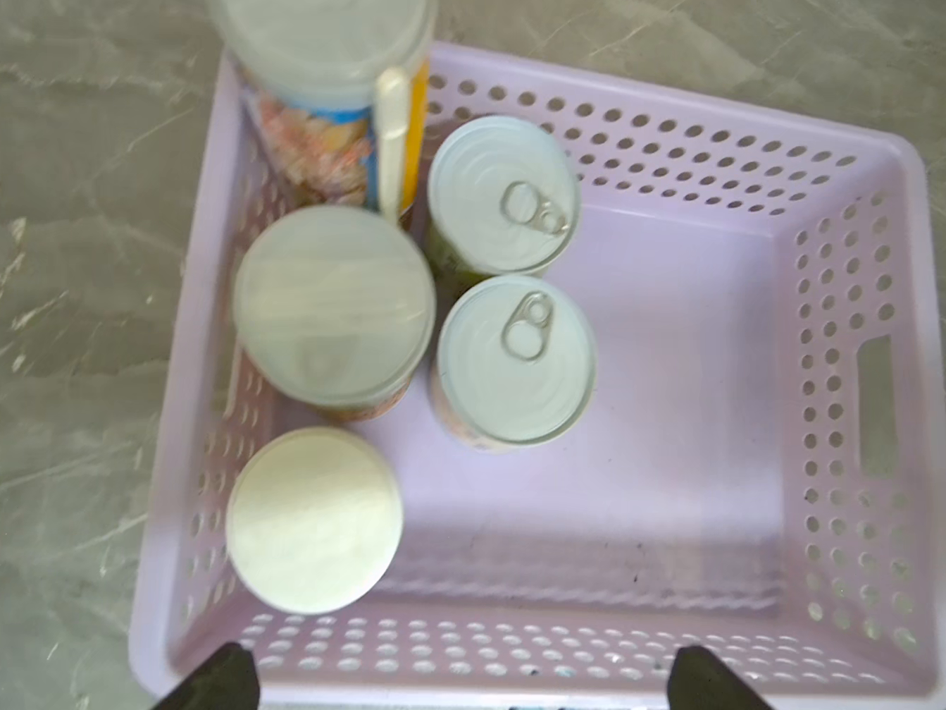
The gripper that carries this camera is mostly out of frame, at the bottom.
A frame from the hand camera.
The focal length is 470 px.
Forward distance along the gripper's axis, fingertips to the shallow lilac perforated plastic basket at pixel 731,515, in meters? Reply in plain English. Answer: The shallow lilac perforated plastic basket at pixel 731,515 lies ahead of the gripper tips, along the gripper axis, by 0.165 meters.
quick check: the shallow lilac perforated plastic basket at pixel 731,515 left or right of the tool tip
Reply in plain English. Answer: The shallow lilac perforated plastic basket at pixel 731,515 lies to the gripper's right.
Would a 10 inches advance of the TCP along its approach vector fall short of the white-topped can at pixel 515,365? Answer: Nope.
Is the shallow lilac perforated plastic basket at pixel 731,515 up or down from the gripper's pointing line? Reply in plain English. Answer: For pointing at the shallow lilac perforated plastic basket at pixel 731,515, the required vertical shift in the tool frame is down.
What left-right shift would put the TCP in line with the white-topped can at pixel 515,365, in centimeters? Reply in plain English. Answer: Taken left-right from the claw, the white-topped can at pixel 515,365 is located 2.8 centimeters to the right.
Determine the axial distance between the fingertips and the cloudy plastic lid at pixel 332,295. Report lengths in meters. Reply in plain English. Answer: The fingertips would draw level with the cloudy plastic lid at pixel 332,295 after a forward move of 0.117 meters.
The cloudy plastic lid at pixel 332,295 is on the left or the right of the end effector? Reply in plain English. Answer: Compared with the jaws, the cloudy plastic lid at pixel 332,295 is off to the left.
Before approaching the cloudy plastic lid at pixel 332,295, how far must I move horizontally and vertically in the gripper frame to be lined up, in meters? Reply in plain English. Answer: To center the cloudy plastic lid at pixel 332,295 on the tool axis, the gripper moves 0.047 meters to the left and 0.041 meters up.
